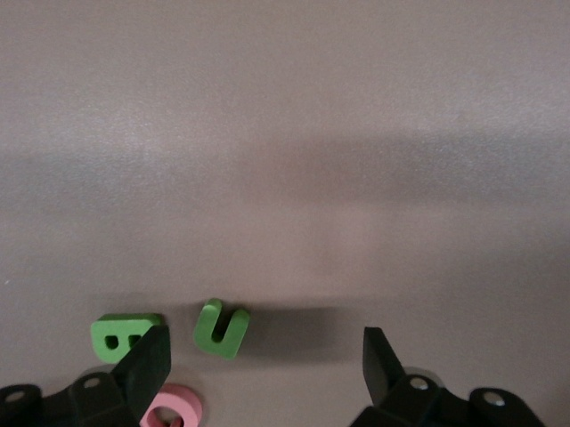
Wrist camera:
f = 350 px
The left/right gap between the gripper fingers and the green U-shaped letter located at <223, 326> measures 0.022 m to the left.
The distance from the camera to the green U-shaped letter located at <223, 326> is 0.172 m.
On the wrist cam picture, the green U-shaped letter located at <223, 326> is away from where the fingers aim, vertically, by 0.007 m up.
